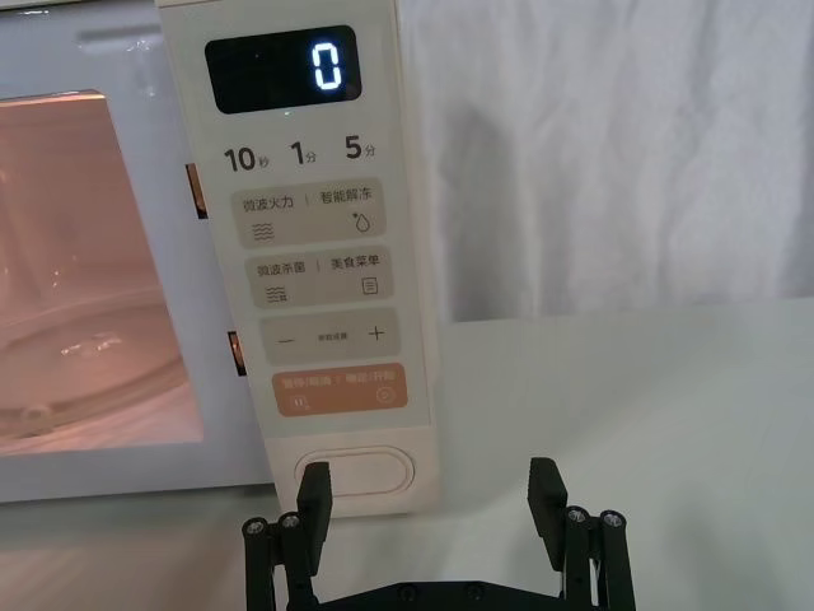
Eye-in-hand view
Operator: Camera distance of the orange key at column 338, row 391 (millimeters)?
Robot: approximately 222 millimeters
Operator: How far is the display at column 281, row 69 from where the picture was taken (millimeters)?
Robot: approximately 173 millimeters
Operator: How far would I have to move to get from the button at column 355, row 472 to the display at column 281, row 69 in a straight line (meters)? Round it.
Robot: approximately 0.18 meters
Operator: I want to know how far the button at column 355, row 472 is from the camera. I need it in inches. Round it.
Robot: approximately 9 inches
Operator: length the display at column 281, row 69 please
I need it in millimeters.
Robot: approximately 52 millimeters
